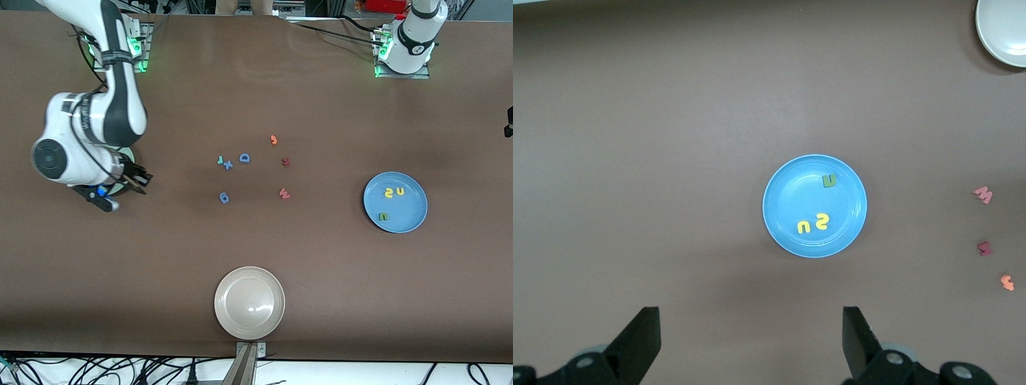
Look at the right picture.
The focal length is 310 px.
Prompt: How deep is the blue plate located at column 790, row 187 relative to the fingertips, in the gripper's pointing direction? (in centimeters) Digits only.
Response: 44.3

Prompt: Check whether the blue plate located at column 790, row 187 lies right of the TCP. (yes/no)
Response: yes

